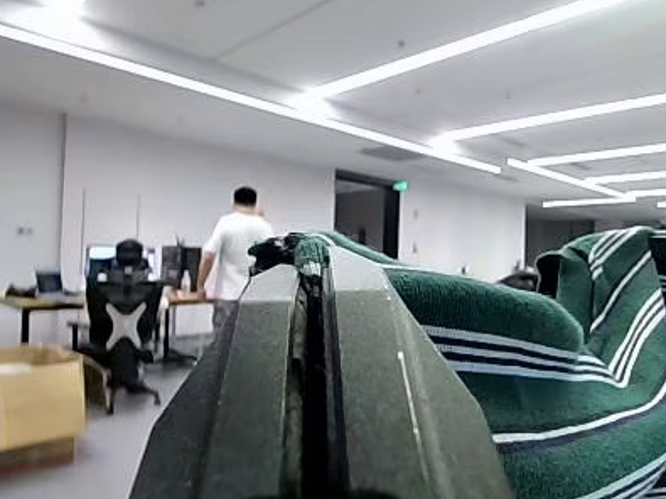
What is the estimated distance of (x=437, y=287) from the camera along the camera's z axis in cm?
11.7

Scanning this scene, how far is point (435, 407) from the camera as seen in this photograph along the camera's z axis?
0.06 meters

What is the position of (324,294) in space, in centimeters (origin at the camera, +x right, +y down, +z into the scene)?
(-0.1, 0.7, 7.8)

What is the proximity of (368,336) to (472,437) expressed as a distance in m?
0.02

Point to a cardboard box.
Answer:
[12,407]

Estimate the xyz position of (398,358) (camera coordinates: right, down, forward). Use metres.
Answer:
(0.008, 0.014, 0.067)

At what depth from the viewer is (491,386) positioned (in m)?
0.12

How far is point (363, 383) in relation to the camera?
0.206ft

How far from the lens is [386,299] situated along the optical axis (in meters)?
0.08

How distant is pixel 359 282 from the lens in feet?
0.26

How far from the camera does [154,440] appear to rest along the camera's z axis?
6.2cm

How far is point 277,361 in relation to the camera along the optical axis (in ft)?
0.21

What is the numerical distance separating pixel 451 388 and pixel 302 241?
44mm

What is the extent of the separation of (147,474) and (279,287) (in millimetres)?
33
